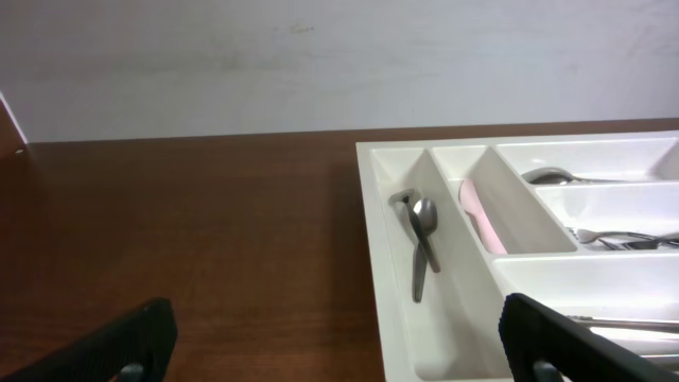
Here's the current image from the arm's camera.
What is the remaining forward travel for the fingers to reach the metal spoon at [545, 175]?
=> About 34.1 cm
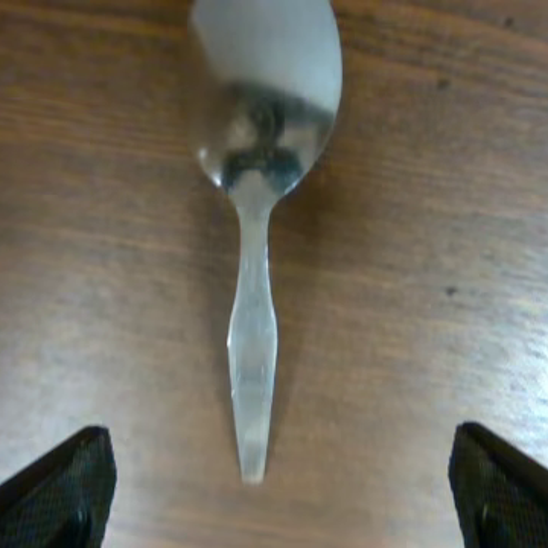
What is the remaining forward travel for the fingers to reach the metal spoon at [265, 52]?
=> About 2.1 cm
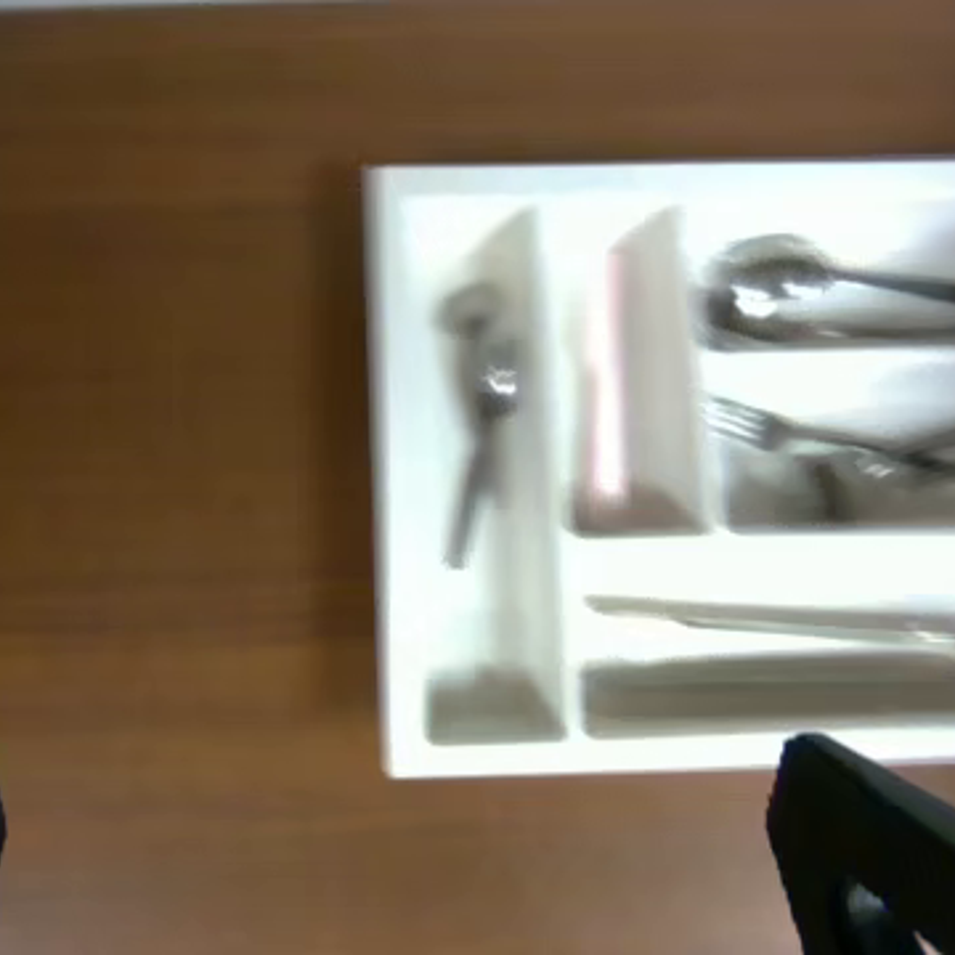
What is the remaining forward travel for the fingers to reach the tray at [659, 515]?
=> About 36.4 cm
